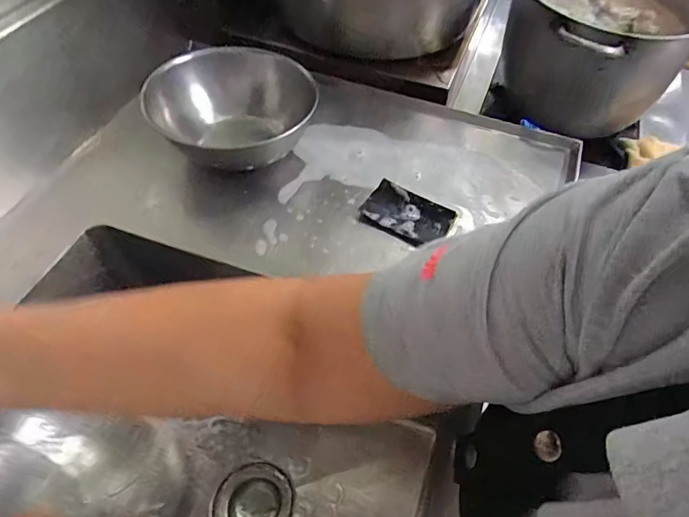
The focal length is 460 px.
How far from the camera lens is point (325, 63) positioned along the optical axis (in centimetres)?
80.1

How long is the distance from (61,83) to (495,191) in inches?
25.35

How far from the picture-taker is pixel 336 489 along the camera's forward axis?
70.1 centimetres

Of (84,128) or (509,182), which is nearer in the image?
(509,182)

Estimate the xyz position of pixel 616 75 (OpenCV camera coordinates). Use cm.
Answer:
(41.1, -27.7, 65.2)

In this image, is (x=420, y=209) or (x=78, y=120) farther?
(x=78, y=120)

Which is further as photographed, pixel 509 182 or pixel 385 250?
pixel 509 182

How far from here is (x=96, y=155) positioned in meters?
0.715

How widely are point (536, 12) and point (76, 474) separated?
0.827 meters

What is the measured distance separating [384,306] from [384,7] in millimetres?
612

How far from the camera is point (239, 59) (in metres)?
0.665

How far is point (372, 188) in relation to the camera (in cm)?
63.4

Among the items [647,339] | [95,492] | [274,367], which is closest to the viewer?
[647,339]

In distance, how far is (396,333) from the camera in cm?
24.0

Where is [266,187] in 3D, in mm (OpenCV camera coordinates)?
(-106, -98, 647)

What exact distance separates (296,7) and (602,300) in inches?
29.09

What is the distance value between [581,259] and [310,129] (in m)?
0.591

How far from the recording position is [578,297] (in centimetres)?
16.9

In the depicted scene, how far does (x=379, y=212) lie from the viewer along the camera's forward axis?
1.976 feet

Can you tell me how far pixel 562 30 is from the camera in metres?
0.607

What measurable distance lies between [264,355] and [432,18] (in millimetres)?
700

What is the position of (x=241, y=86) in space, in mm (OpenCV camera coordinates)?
(-145, -248, 679)

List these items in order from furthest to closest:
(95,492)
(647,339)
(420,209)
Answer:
(420,209), (95,492), (647,339)
